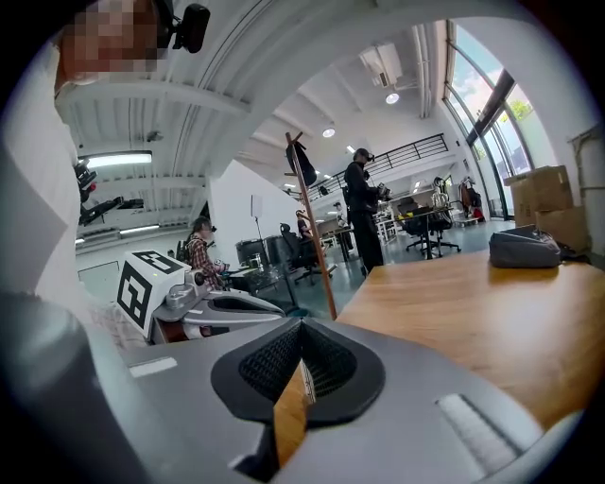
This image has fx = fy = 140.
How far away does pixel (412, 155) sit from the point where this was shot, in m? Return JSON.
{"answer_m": 4.48}

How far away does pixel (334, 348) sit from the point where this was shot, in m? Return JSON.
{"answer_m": 0.07}

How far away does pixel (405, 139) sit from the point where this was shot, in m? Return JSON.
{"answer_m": 4.33}

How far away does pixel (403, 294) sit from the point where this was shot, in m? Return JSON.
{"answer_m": 0.45}

